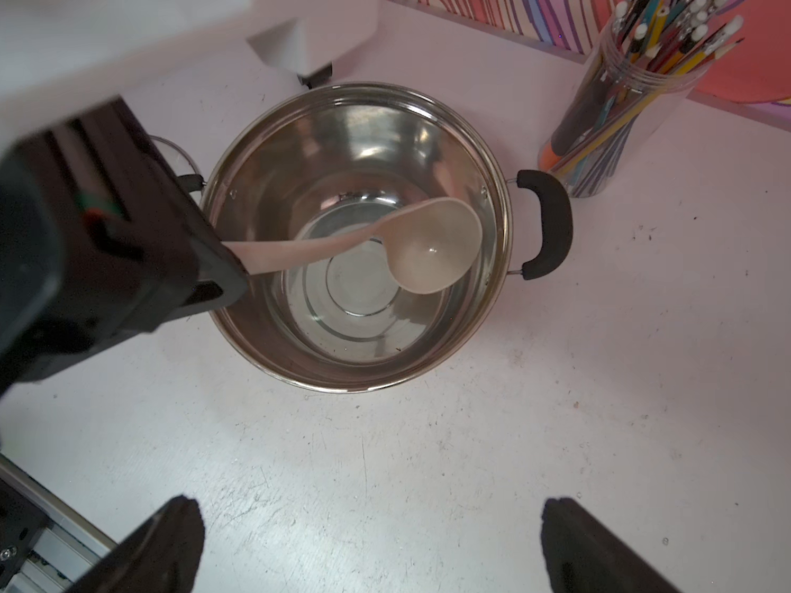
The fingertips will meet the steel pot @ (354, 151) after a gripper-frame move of 0.028 m to the left, 0.066 m up and 0.351 m forward.
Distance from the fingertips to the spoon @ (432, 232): 0.271 m.
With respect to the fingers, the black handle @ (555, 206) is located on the right.
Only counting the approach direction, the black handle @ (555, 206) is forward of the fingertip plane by 0.223 m.
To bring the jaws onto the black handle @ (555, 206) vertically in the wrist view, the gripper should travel 0.036 m up.
